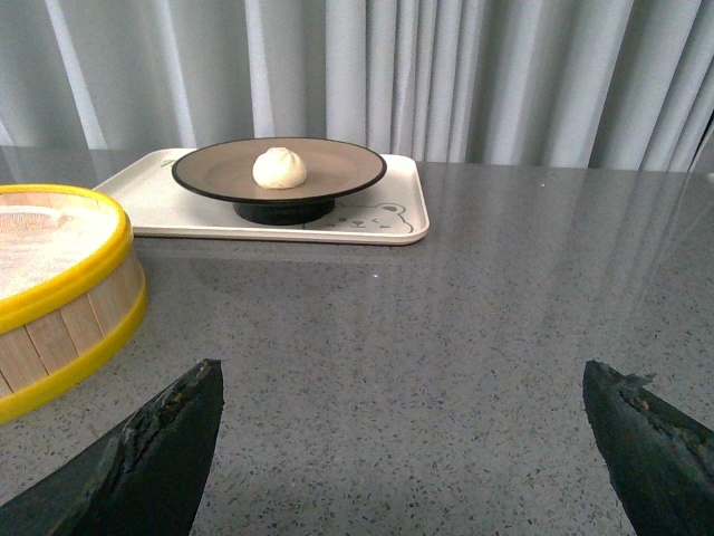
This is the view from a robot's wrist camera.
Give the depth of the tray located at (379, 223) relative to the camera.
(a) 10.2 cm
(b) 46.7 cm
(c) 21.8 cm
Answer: (b)
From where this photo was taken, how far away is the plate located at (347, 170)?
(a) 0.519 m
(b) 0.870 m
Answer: (a)
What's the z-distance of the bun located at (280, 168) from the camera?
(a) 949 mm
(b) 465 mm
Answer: (b)
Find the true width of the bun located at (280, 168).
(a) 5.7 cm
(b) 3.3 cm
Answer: (a)
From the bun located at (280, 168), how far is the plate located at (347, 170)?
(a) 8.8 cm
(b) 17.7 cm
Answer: (a)
